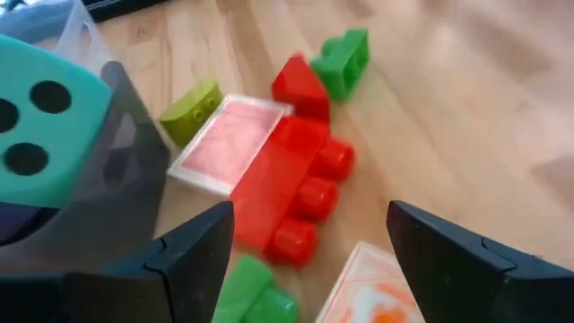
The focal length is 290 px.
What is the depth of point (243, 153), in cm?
21.8
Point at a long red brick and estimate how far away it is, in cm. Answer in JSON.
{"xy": [296, 194], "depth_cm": 17.9}
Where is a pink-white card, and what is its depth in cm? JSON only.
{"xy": [228, 143], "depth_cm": 22.7}
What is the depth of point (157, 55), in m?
0.359
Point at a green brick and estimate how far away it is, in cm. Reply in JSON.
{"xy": [345, 58], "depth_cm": 24.6}
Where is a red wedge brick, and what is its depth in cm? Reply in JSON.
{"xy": [300, 81], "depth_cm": 23.3}
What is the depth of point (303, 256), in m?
0.166
